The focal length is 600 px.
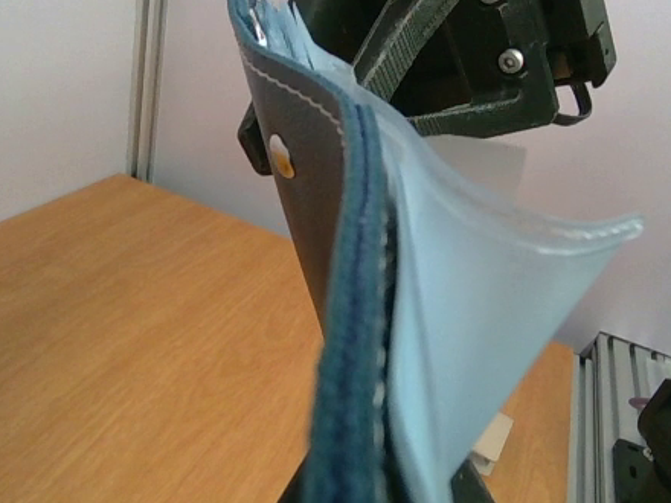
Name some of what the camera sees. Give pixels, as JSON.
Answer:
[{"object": "light blue pocket", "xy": [487, 287]}]

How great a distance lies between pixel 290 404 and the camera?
580 millimetres

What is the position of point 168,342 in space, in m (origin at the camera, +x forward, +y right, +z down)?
(0.622, -0.167, 0.091)

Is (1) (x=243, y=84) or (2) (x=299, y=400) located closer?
(2) (x=299, y=400)

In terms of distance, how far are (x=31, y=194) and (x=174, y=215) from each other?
176 mm

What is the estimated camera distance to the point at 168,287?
70.1 centimetres

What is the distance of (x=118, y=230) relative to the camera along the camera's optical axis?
782mm

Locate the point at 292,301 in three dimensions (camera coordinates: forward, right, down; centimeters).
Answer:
(72.6, -5.1, 5.9)

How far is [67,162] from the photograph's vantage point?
2.680 feet

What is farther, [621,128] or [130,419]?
[621,128]

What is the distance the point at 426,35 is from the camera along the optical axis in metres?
0.150

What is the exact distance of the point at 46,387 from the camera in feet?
1.784

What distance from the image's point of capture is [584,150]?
0.697m

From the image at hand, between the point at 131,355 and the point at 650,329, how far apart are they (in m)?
0.635

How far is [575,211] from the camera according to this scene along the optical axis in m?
0.732

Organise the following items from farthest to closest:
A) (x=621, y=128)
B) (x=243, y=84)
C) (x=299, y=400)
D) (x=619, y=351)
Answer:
(x=243, y=84) → (x=619, y=351) → (x=621, y=128) → (x=299, y=400)

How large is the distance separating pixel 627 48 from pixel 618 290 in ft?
1.009

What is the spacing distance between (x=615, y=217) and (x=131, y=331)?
57.5 cm
